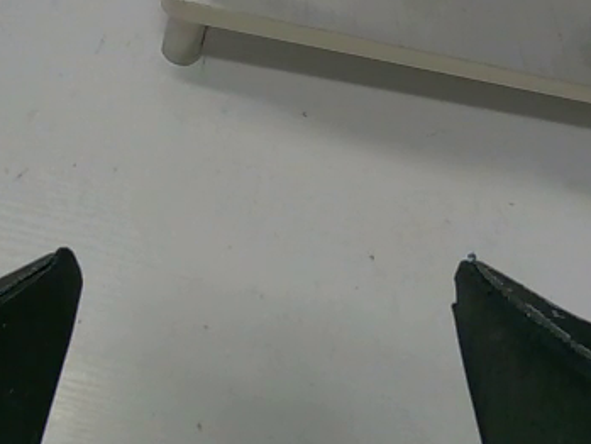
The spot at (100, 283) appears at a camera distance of 0.346 m.
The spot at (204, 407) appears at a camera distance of 0.338 m.
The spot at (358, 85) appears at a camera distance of 0.457 m.
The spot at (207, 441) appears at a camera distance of 0.331 m.
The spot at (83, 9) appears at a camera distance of 0.412 m.
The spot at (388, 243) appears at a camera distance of 0.413 m.
